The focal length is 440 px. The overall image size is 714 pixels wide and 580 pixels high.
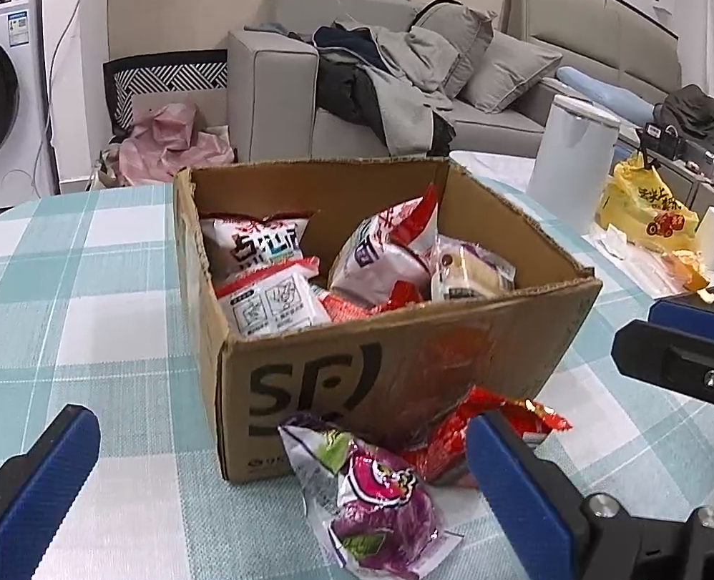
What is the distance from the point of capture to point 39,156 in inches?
47.25

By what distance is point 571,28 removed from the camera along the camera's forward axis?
235.0 centimetres

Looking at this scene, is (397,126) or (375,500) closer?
(375,500)

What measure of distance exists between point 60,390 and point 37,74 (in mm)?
1403

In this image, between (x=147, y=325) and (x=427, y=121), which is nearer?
(x=147, y=325)

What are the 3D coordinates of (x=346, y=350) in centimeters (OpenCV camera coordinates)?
(-0.4, 2.4, 17.4)

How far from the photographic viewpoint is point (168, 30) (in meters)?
1.671

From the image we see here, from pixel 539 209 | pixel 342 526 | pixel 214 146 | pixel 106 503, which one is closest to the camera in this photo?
pixel 342 526

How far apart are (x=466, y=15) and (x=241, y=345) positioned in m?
1.985

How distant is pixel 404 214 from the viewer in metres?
0.286

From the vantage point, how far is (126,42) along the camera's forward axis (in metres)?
1.622

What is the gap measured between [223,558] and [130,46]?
2.174m

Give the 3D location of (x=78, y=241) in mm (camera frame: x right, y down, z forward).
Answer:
(-276, -49, 375)

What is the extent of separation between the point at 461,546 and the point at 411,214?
0.668 ft

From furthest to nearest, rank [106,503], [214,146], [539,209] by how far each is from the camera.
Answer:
[214,146] > [539,209] > [106,503]

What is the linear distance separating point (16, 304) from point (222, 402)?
257 mm

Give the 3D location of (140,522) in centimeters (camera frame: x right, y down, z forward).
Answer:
(-10.7, 12.4, 18.6)

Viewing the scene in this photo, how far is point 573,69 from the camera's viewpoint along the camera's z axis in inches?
94.19

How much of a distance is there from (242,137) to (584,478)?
4.853 ft

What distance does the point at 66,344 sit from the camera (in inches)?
10.62

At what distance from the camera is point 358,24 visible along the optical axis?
5.871ft

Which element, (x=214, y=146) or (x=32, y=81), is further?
(x=214, y=146)

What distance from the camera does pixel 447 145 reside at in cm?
153.8
